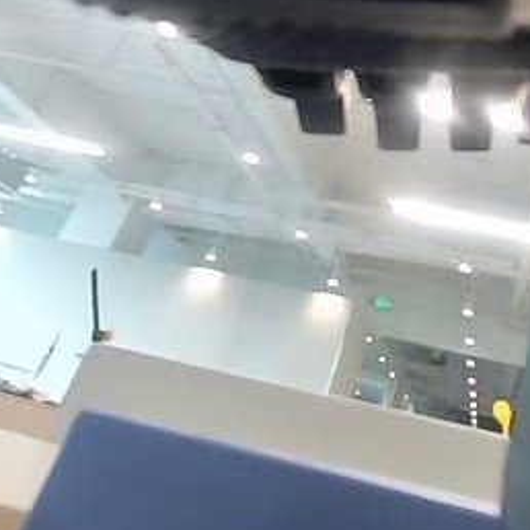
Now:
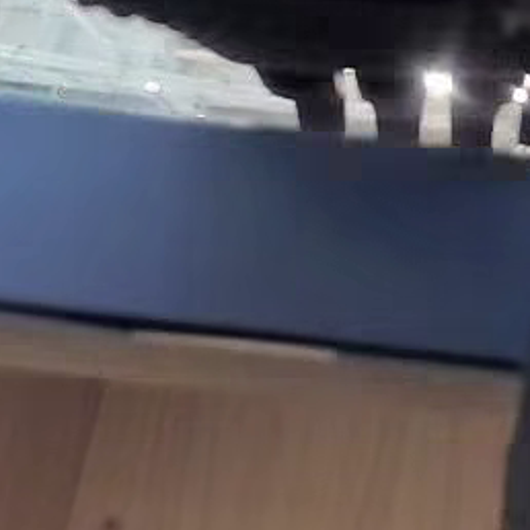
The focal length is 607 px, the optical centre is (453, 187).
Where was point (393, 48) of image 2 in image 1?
on the gripper
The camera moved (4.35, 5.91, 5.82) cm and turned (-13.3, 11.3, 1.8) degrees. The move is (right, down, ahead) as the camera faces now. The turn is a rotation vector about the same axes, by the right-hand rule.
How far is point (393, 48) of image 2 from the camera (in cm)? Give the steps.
In image 1: it moves with the camera, so can't triangulate
Depth ≈ 6.1 cm
